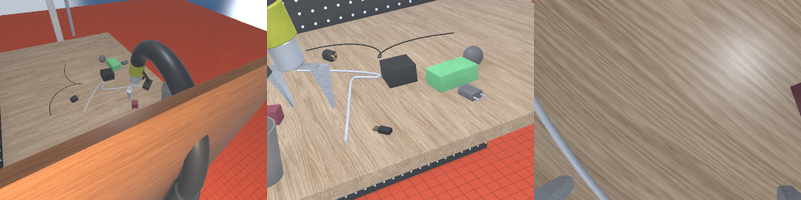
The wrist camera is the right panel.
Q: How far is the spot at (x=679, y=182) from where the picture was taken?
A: 15.1 centimetres
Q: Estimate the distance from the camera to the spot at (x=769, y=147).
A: 12.7 centimetres
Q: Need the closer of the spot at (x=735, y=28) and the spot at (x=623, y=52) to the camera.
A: The spot at (x=735, y=28)
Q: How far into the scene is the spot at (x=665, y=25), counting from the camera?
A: 12.4 centimetres
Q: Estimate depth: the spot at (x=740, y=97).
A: 12.4 centimetres
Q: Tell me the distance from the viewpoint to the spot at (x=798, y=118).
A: 11.8 centimetres
